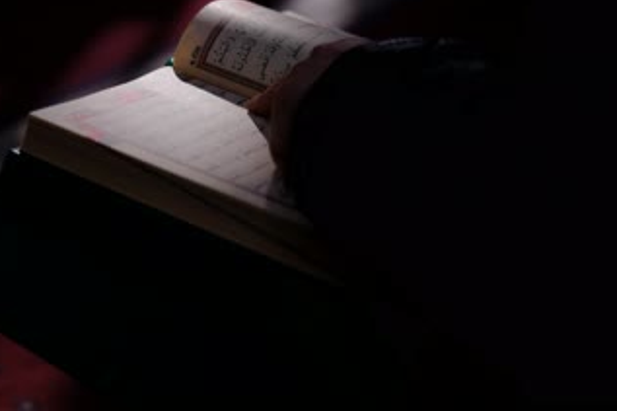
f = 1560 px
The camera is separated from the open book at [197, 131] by 43 in.
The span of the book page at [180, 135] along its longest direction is 7 in.
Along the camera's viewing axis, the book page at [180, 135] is 42 in out.
